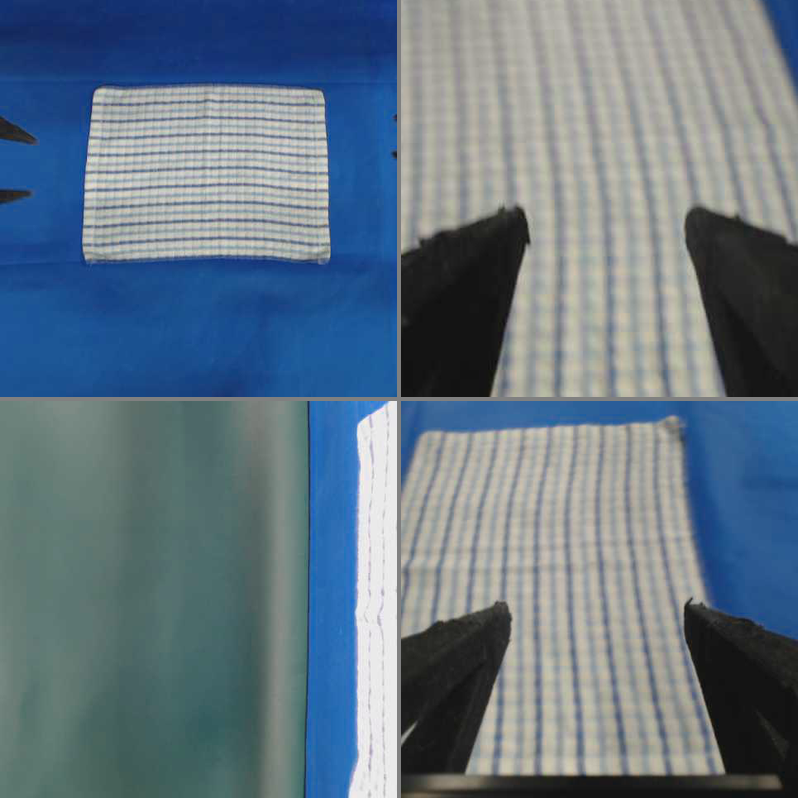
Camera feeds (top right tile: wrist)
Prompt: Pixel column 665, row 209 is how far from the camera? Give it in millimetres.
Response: 444 mm

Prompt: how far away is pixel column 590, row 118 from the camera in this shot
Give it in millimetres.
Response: 478 mm

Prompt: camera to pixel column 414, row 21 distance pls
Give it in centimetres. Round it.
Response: 52 cm

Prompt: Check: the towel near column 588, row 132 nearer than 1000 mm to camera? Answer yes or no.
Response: yes

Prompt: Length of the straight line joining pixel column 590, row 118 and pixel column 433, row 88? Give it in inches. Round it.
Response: 4 in

